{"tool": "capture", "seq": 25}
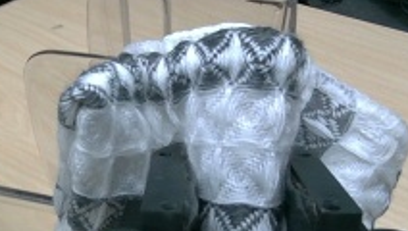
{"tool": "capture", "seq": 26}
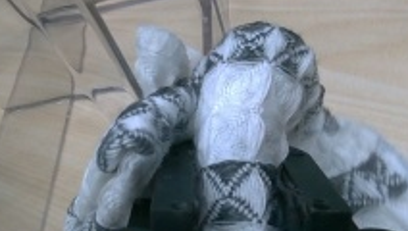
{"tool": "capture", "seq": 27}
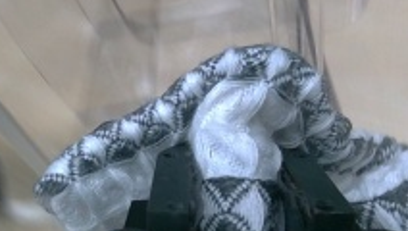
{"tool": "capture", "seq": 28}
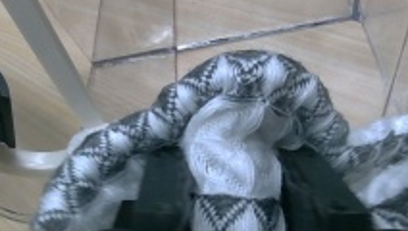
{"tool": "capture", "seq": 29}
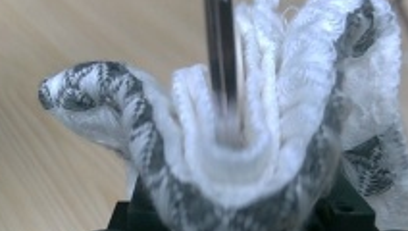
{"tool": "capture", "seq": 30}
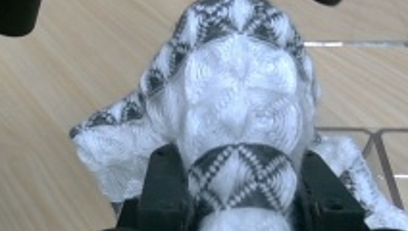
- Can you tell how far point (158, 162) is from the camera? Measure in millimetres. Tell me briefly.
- The depth is 91 mm.
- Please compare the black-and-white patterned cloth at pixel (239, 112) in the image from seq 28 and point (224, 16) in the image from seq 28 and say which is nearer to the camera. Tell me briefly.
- The black-and-white patterned cloth at pixel (239, 112) in the image from seq 28 is closer.
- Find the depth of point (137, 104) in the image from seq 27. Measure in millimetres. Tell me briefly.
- Approximately 234 mm.
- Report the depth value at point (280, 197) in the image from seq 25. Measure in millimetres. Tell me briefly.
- It's roughly 83 mm from the lens.
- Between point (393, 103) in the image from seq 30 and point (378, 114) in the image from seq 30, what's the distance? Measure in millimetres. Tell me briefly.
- approx 17 mm
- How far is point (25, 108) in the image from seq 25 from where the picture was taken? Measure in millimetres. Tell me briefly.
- About 389 mm.
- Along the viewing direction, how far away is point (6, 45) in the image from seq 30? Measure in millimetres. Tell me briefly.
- It's 329 mm away.
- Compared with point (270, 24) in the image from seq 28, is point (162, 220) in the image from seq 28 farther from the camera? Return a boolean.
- False
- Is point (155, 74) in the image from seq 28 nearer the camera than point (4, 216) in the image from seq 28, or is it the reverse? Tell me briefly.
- Pretty sure it's point (4, 216) in the image from seq 28.
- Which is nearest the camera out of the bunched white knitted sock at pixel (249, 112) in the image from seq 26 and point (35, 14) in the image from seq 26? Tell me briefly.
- The bunched white knitted sock at pixel (249, 112) in the image from seq 26 is nearer.
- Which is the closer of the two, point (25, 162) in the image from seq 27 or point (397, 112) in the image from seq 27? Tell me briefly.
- Point (397, 112) in the image from seq 27.
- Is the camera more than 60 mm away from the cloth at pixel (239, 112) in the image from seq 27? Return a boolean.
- True
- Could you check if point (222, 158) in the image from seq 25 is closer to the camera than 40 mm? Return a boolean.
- False
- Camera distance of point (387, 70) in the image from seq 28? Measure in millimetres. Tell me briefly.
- The camera is 162 mm from point (387, 70) in the image from seq 28.
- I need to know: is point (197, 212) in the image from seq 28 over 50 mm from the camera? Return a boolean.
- True
